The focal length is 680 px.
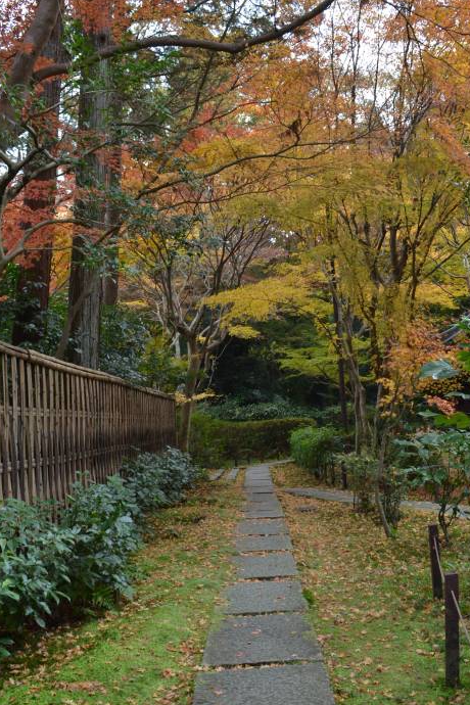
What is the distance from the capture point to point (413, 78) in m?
8.74

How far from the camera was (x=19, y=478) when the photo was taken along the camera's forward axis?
5324 millimetres

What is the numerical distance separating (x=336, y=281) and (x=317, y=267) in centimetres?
58

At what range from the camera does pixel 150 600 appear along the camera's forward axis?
216 inches

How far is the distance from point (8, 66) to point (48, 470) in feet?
13.0

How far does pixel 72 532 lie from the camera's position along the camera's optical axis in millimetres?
4648

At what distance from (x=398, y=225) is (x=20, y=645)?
265 inches

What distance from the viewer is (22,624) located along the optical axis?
433 cm

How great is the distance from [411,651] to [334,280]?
7437mm

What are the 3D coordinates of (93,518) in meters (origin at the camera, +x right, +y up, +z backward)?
(-1.07, -1.26, -5.14)

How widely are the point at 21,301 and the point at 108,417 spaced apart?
2.00m

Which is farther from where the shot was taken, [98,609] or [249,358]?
[249,358]

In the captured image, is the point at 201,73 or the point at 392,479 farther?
the point at 201,73

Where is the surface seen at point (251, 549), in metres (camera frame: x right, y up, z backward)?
(0.20, -2.26, -7.70)

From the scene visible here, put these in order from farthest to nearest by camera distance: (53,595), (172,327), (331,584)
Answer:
(172,327) → (331,584) → (53,595)

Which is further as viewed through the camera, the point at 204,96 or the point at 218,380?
the point at 218,380

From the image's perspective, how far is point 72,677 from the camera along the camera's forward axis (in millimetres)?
3792

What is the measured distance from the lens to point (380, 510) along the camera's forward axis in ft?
26.6

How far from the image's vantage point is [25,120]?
17.6 ft

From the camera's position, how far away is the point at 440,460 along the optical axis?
6581 millimetres

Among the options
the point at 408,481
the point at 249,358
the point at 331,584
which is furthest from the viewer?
the point at 249,358

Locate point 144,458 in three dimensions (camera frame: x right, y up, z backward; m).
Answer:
(-1.39, -1.64, -10.51)

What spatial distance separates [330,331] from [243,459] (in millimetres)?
12538
